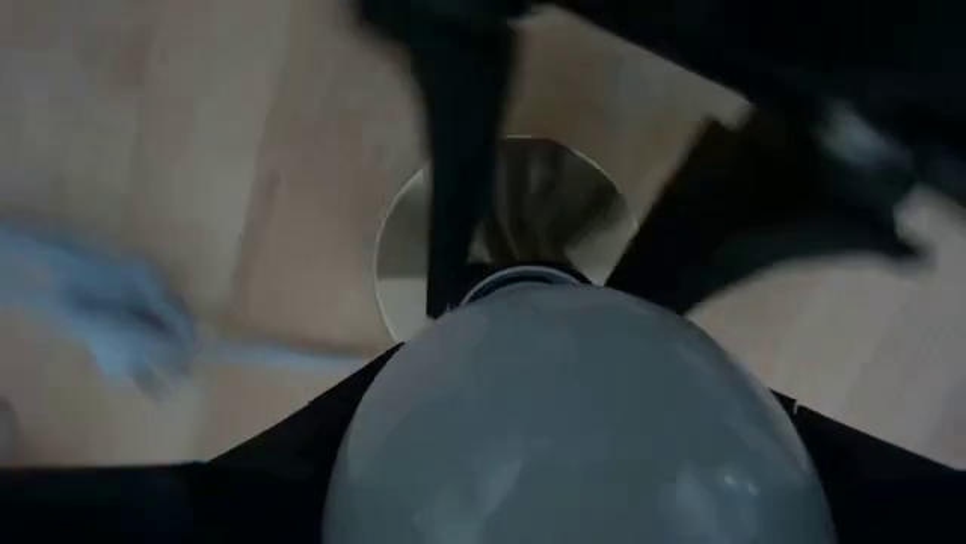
[request] Which way and how far, horizontally and vertically, to line the fingers up with the disc located at 498,227? Reply in plain English.
[reply] Move 0.007 metres to the left and 0.007 metres up to align with the disc located at 498,227.
[request] tcp to the disc located at 498,227 along the approach axis, how far
Reply in plain English.
[reply] Roughly 0.083 metres ahead of the tips.
